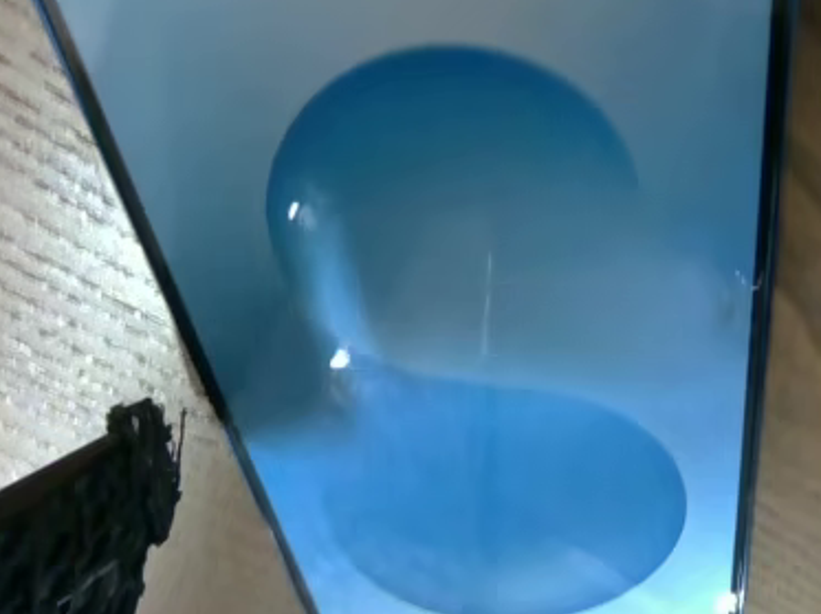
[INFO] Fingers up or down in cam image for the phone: up
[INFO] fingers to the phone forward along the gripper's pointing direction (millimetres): 6
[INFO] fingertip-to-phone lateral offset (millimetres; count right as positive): -8
